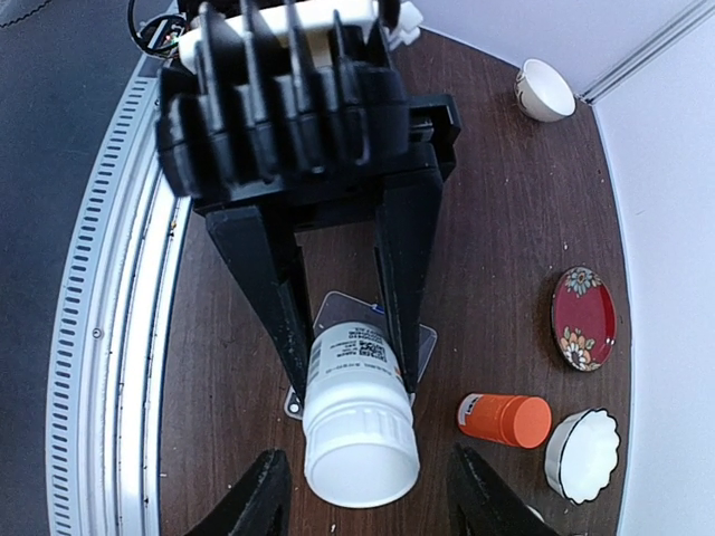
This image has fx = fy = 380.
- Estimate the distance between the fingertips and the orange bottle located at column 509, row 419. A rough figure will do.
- 28 cm
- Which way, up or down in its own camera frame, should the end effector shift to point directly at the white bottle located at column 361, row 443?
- up
